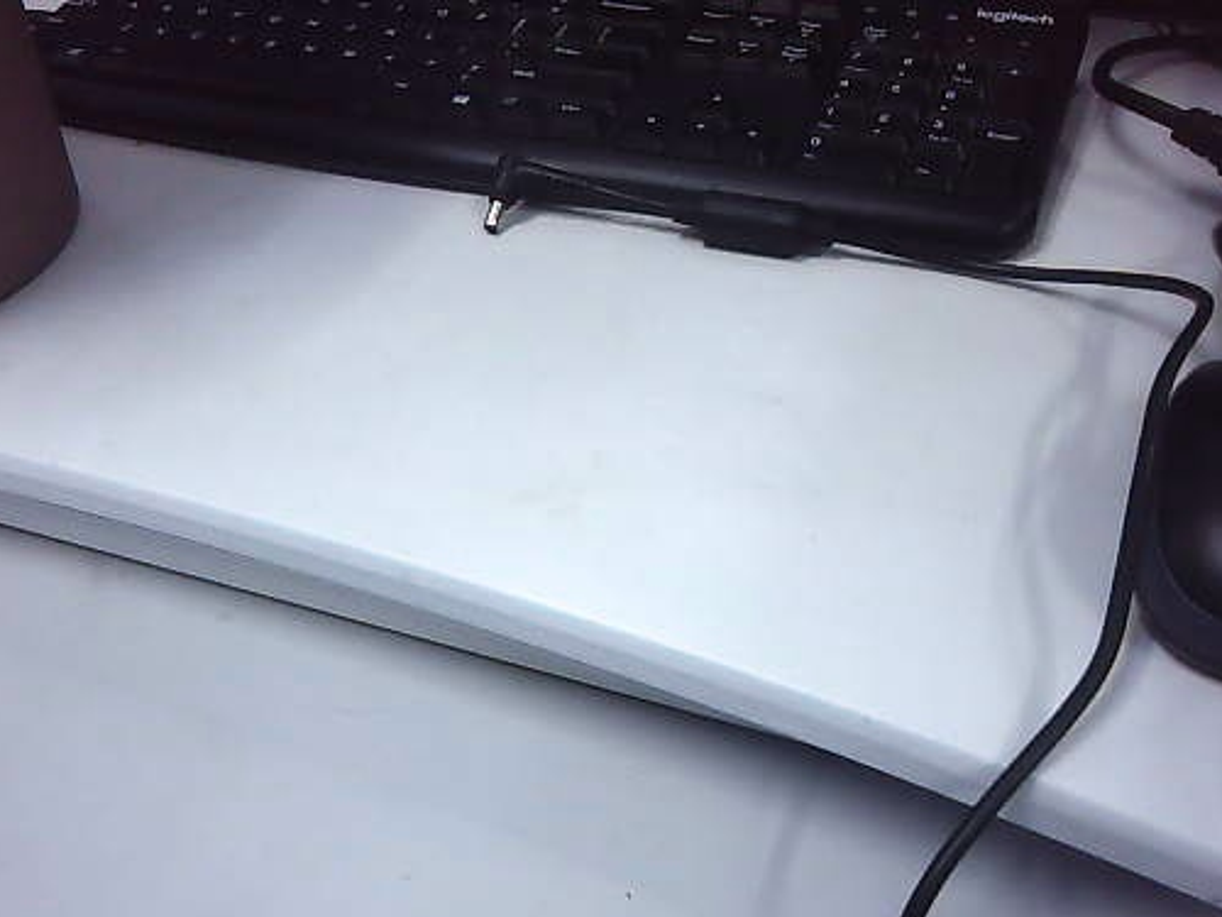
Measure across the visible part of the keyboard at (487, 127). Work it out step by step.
Actual size ~ 38.4 cm
Endpoints: (89, 127), (1059, 127)
Size in pixels = 1059 - 89 = 970 px
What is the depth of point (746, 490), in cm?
29.8
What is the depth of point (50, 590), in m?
0.36
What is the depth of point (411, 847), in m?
0.29
